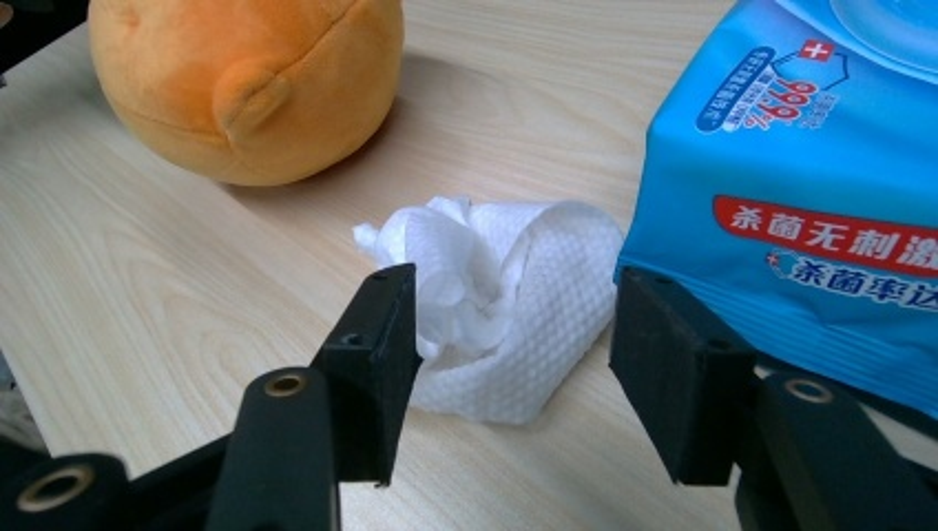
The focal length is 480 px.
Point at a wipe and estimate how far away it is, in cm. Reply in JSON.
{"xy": [503, 302], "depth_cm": 15.5}
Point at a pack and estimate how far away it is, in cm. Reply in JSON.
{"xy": [821, 186], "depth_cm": 10.0}
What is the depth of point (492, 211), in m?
0.166
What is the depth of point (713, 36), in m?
0.140
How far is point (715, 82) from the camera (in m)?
0.124
